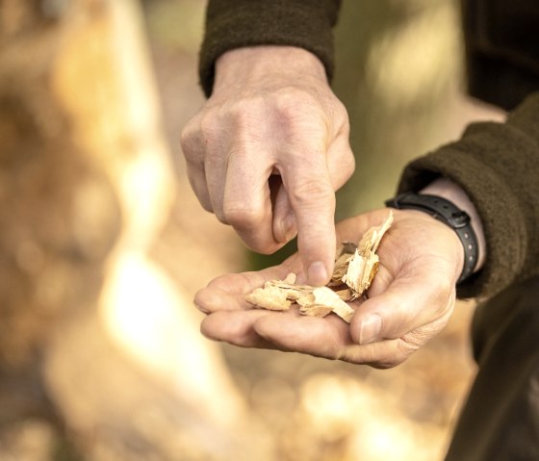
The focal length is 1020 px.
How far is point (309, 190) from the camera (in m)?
0.522
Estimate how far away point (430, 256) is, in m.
0.557
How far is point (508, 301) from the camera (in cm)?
63.6
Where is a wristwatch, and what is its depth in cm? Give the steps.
Pixel: (446, 217)
Endpoints: (404, 192), (477, 253)
Size in the image = sqrt((477 - 404)**2 + (253 - 192)**2) = 95 px
Physical size ~ 5.6 cm
Distance = focal length * physical size / size in the image = 1020 * 5.6 / 95 = 60.1 cm
